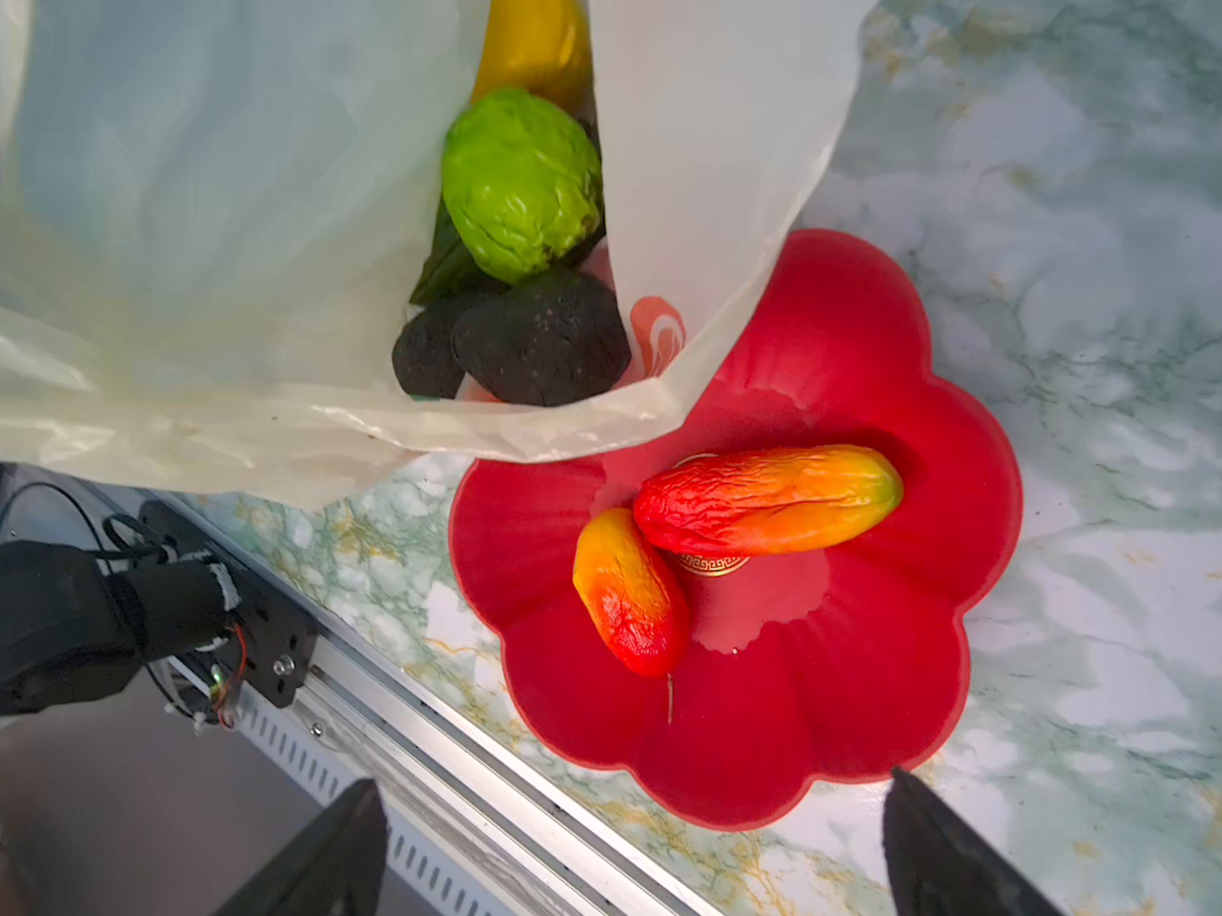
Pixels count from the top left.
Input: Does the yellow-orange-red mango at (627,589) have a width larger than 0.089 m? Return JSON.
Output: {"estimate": false}
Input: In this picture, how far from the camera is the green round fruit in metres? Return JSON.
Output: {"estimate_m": 0.226}
